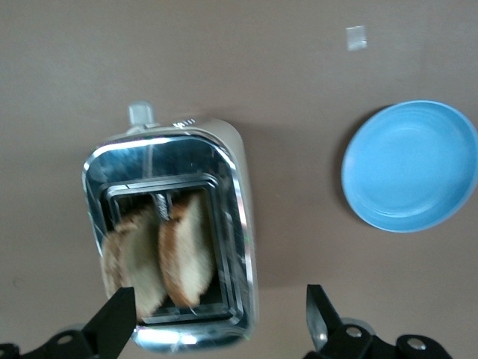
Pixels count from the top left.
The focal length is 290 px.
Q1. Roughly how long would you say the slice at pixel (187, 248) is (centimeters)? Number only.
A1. 10.2

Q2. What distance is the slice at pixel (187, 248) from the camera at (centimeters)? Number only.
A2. 26.4

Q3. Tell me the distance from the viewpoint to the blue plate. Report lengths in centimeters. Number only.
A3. 43.5

